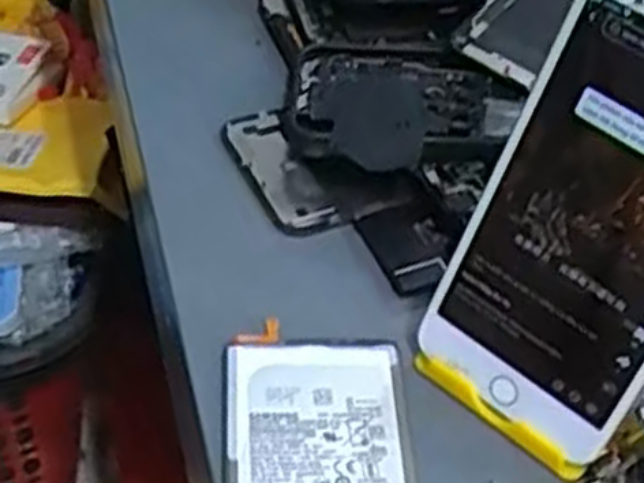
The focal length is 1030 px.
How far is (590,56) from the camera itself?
0.994ft

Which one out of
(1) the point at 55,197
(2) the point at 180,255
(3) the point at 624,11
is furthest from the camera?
(1) the point at 55,197

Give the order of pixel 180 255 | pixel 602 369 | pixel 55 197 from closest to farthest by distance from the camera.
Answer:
1. pixel 602 369
2. pixel 180 255
3. pixel 55 197

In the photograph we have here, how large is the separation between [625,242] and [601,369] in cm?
4.2

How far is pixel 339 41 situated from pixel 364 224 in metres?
0.100

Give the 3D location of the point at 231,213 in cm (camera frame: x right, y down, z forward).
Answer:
(-3.6, -1.1, 41.0)

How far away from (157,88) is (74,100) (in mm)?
508

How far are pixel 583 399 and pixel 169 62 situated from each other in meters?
0.241

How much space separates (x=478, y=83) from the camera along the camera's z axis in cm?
43.6

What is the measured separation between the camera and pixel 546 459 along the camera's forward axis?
34.3cm

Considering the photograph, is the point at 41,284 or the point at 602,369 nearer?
the point at 602,369

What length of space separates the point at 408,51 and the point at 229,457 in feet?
0.709

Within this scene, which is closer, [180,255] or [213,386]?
[213,386]

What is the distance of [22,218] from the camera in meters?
0.830

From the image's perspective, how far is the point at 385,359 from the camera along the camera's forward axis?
0.363 metres

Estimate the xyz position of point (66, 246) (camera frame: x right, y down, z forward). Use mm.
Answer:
(-203, 4, 830)

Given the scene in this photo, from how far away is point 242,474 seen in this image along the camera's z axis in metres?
0.328

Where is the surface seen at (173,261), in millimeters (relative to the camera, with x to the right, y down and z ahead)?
(-56, 8, 396)

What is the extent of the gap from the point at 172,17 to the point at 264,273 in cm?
16.0

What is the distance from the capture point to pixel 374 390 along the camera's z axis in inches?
13.94

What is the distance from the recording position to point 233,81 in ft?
1.512

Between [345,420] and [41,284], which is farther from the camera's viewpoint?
[41,284]

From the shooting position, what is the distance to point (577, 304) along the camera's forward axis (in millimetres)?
325
